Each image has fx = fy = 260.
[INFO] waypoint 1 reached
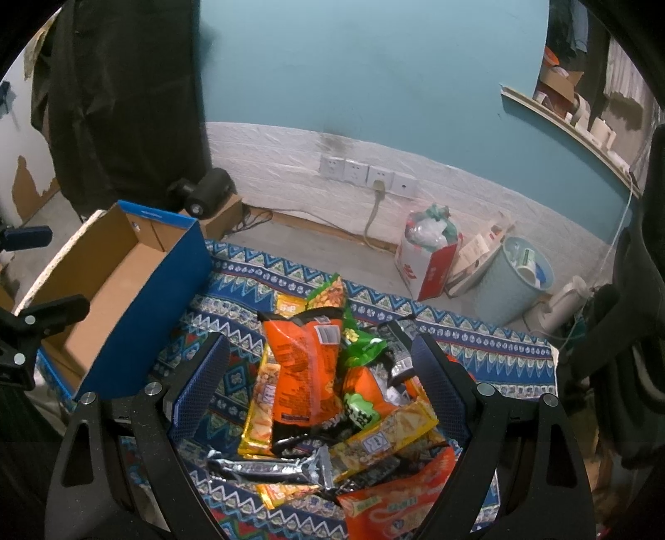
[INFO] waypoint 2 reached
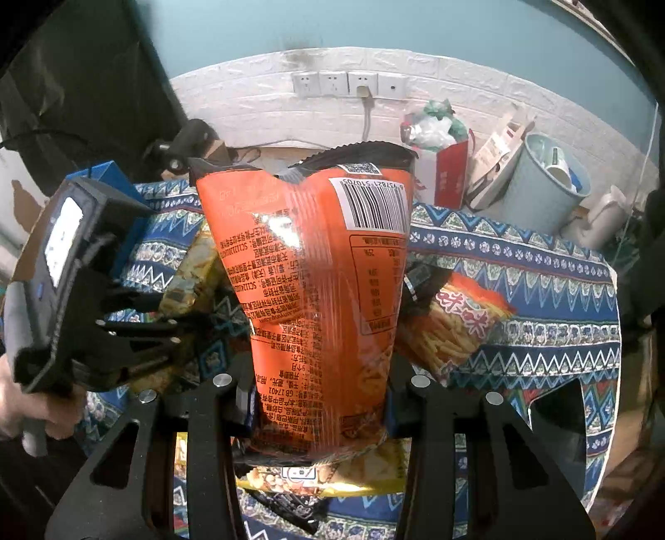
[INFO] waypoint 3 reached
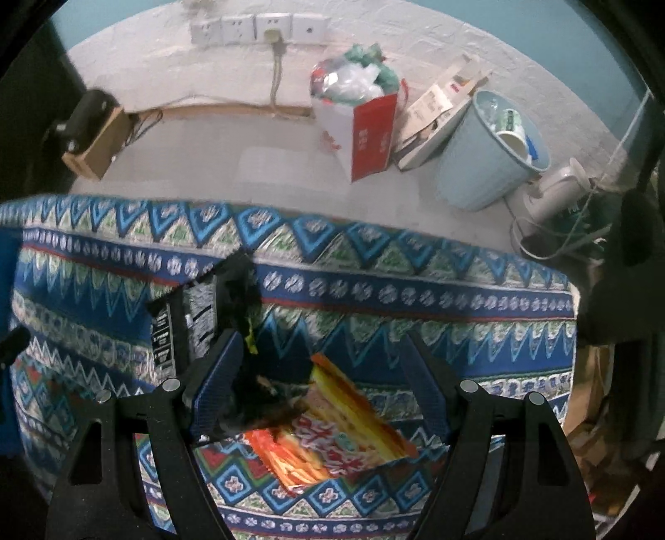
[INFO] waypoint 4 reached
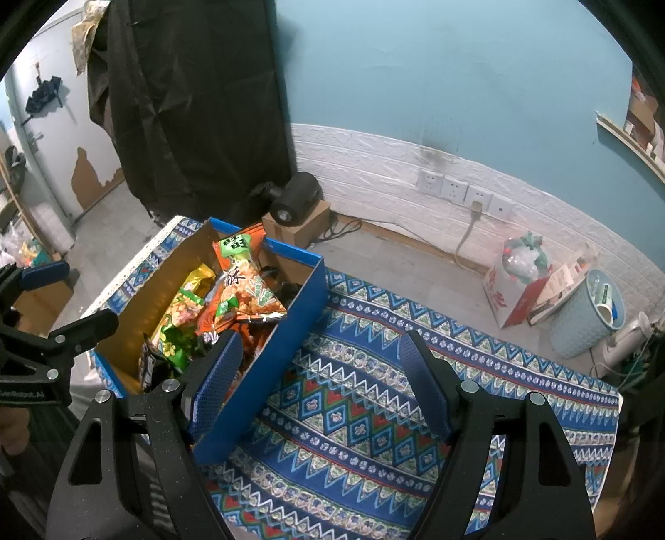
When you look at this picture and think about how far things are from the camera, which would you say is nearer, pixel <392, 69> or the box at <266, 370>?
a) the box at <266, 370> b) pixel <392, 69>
a)
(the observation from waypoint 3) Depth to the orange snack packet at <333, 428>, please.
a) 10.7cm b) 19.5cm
a)
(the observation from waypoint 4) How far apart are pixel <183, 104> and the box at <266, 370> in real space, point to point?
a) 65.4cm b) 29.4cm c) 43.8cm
a)
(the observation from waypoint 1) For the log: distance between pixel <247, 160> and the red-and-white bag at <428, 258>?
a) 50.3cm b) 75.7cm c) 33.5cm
b)
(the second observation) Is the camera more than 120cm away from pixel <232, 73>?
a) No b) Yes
a)
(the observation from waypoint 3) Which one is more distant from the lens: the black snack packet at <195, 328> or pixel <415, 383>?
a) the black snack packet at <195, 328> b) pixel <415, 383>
a)
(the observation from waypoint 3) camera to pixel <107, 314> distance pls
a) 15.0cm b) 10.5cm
a)
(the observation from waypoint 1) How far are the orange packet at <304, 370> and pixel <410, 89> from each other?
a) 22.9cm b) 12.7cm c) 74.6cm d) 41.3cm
c)
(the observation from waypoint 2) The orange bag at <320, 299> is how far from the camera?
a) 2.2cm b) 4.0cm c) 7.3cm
c)
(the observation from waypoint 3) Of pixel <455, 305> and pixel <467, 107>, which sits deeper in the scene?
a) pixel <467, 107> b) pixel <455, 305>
a)
